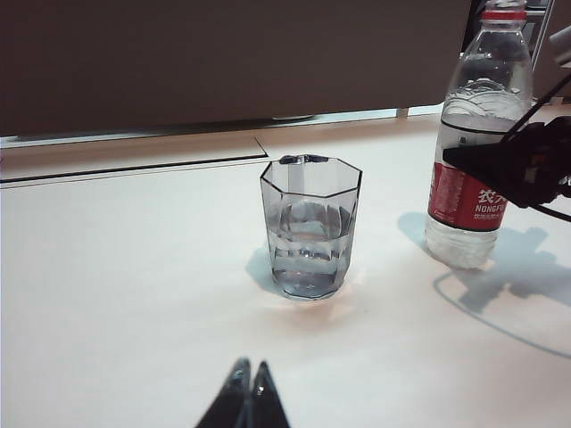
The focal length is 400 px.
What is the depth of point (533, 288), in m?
0.36
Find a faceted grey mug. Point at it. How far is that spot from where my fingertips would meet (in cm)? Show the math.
Where the fingertips would meet: pixel (253, 377), depth ≈ 9.5 cm
Faceted grey mug: pixel (310, 232), depth ≈ 30.4 cm
Forward = object depth - fingertip depth = 30.4 - 9.5 = 20.9 cm
Right of the fingertips ≈ 2.2 cm
Down from the fingertips ≈ -2.5 cm
Distance = √(forward² + right² + down²) = √(20.9² + 2.2² + (-2.5)²) = 21.2 cm
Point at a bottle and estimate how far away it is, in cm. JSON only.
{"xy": [477, 98], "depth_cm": 31.7}
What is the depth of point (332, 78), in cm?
71.5
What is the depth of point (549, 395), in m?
0.27
